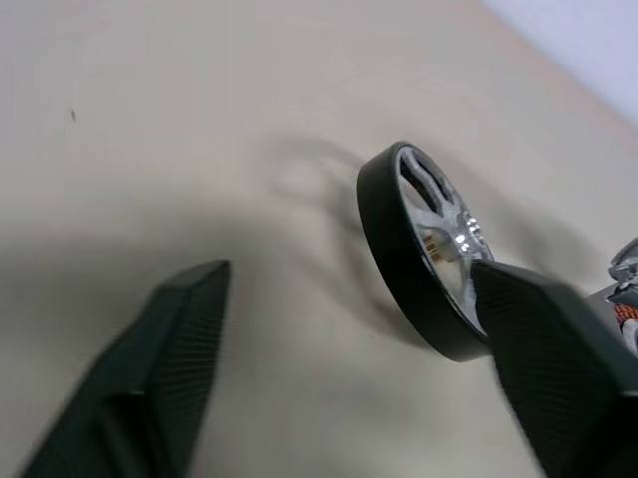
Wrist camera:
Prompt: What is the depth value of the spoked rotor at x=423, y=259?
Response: 11.5 cm

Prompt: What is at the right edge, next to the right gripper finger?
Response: a partly visible shiny silver object with some red

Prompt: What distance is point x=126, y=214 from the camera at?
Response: 11.6 cm

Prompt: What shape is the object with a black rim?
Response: round, like a ring

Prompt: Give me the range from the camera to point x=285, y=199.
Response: 15.4 cm

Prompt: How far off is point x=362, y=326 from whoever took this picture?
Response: 13.7 cm

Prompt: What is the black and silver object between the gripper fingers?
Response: It looks like a small wheel with a black rim and silver spokes.

